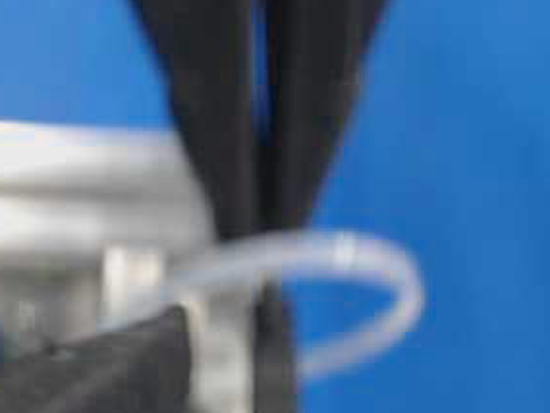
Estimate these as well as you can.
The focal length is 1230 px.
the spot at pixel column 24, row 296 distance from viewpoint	22 centimeters.
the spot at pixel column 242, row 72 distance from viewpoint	18 centimeters.
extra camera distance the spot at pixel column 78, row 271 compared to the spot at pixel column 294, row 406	6 centimeters.
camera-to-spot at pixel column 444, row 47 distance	31 centimeters.
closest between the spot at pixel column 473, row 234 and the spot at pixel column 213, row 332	The spot at pixel column 213, row 332.
